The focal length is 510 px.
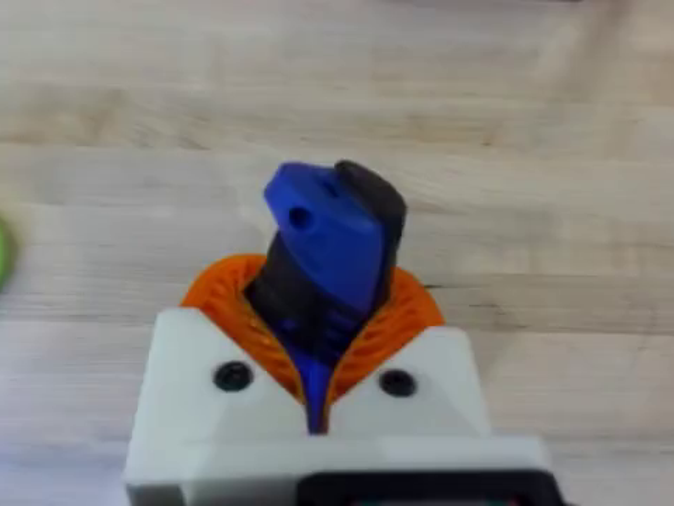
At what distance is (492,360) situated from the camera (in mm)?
416

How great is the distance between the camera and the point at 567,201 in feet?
1.423

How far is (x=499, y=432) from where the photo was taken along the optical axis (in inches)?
16.14

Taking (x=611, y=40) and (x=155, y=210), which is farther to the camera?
(x=611, y=40)

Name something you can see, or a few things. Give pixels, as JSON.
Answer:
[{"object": "screwdriver", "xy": [329, 253]}]

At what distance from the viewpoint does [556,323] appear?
1.389 feet

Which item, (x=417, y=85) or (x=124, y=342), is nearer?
(x=124, y=342)

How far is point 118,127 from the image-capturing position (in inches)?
15.85

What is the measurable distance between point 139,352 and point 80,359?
0.149 feet

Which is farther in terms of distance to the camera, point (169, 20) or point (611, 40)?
point (611, 40)

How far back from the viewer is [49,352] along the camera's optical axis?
38.4cm

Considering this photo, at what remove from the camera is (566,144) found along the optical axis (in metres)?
0.438

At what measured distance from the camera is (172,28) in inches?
16.22

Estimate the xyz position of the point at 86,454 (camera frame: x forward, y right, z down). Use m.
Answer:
(0.380, -0.190, 0.153)

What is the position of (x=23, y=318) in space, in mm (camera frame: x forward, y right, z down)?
(384, -243, 51)

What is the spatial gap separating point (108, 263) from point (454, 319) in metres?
0.277

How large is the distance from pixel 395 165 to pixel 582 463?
0.904ft

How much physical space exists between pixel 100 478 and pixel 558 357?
36.7cm
